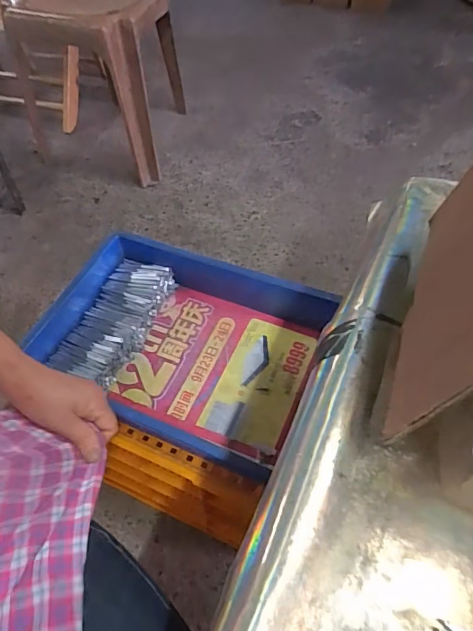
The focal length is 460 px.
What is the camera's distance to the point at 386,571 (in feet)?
0.892

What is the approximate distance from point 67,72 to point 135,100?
428 mm

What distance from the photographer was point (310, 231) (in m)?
1.207

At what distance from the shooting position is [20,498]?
1.124 feet

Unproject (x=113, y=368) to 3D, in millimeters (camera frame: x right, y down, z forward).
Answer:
(-177, 76, 648)

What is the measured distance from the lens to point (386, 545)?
28.1 centimetres

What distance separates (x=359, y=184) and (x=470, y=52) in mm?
745

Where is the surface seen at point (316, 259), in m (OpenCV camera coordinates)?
(0.188, -0.133, 1.162)

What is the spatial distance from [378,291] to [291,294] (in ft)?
0.950

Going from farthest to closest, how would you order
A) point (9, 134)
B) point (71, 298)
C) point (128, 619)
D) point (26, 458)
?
point (9, 134) > point (71, 298) > point (26, 458) > point (128, 619)

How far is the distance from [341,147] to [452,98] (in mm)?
388

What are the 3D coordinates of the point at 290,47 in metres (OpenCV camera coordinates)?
(0.177, -0.922, 1.708)

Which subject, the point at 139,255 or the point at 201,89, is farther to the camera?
the point at 201,89

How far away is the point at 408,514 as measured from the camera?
0.962 feet

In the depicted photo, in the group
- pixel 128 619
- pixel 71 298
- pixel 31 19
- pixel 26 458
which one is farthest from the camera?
pixel 31 19

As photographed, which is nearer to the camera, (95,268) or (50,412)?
(50,412)

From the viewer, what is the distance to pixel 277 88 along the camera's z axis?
1.565m

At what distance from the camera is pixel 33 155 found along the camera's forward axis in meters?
1.410

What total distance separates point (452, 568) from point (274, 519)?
10.4 centimetres

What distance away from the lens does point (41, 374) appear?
1.379 feet

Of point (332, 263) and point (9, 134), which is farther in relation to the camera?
point (9, 134)

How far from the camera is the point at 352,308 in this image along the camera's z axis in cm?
39.7

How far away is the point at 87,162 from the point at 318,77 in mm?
831
